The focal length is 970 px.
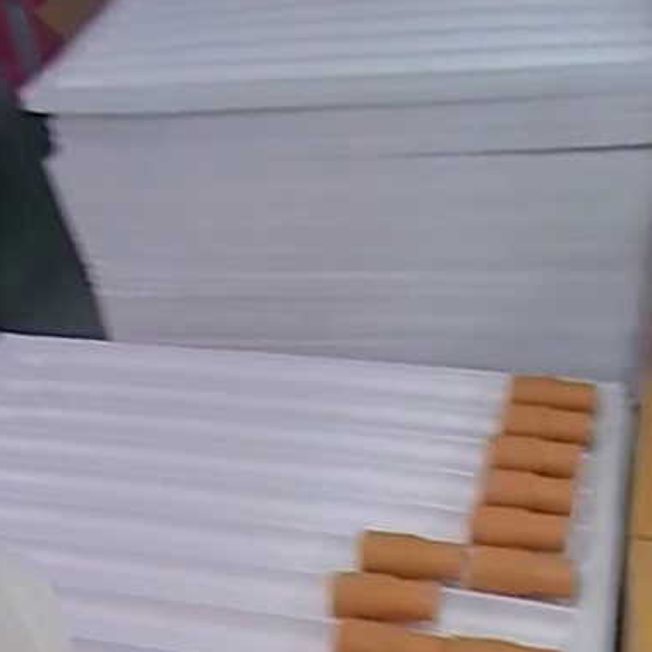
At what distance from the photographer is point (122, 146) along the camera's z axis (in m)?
0.659

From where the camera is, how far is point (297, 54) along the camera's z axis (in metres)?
0.658

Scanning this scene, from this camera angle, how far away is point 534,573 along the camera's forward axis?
50.2 cm

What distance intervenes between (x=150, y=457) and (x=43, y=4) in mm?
1257

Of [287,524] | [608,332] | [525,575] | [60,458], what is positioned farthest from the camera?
[608,332]

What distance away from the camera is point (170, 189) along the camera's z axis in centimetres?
67.5

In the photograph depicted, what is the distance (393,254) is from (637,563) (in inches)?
11.60

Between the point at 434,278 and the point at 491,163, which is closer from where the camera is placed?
the point at 491,163

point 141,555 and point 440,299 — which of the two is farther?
point 440,299

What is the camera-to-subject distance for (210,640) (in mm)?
501

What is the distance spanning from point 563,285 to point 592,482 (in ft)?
0.583

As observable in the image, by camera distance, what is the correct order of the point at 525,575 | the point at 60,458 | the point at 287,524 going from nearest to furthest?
the point at 525,575 < the point at 287,524 < the point at 60,458

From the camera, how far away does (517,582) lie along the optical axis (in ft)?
1.641

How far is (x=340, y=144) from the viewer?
25.56 inches

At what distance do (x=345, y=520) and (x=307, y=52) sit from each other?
11.98 inches

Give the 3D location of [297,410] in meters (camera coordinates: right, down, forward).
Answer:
(-0.018, 0.056, 0.636)

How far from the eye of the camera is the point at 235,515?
568mm

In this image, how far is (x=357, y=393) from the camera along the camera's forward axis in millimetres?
643

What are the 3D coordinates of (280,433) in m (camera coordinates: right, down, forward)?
(-0.028, 0.068, 0.616)

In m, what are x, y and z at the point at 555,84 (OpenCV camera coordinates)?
(0.138, -0.143, 0.597)

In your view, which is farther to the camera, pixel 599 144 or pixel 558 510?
pixel 599 144

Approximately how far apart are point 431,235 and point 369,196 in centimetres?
5.2

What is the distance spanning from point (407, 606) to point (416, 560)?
0.031 metres
